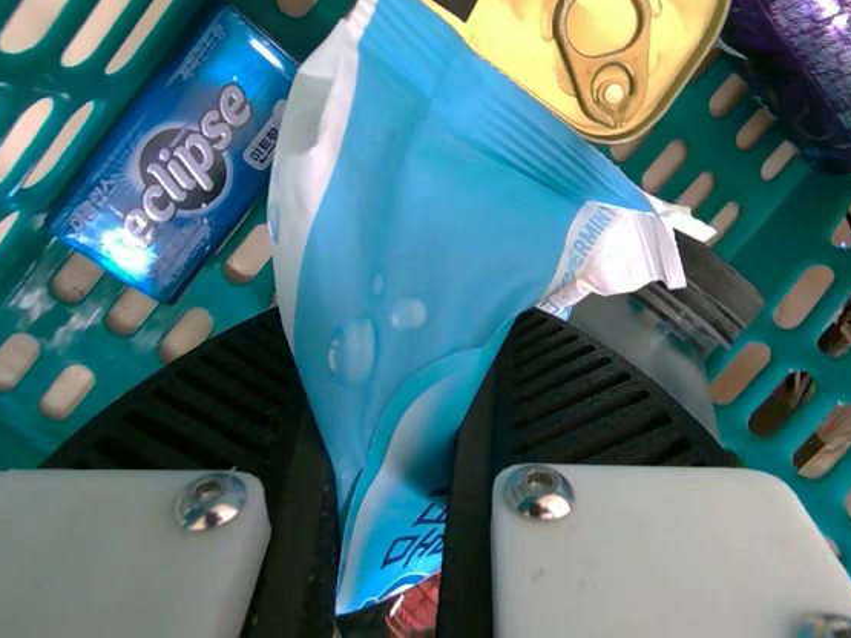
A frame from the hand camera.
**Question:** how long is the small blue box located at [180, 169]
Reply in plain English.
**Answer:** My estimate is 2.9 in.

**Question:** Roughly how far is the small blue box located at [180, 169] from the purple can located at [837, 9] in the actual scene? Reply in plain English.
**Answer:** Best guess: 6.9 in.

